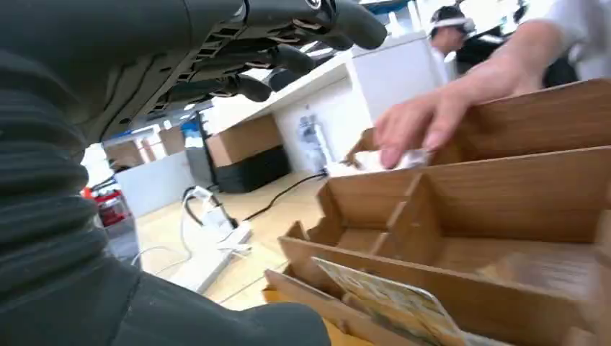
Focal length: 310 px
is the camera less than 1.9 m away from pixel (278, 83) Yes
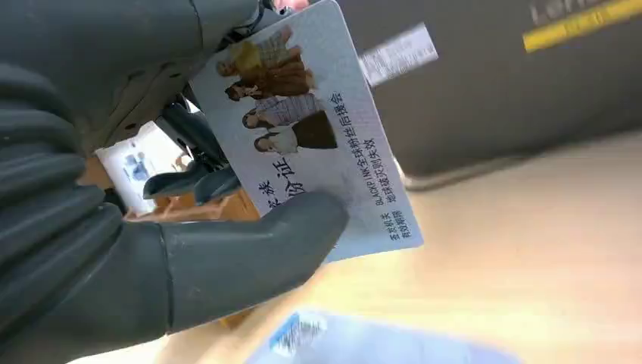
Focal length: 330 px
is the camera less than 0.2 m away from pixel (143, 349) No
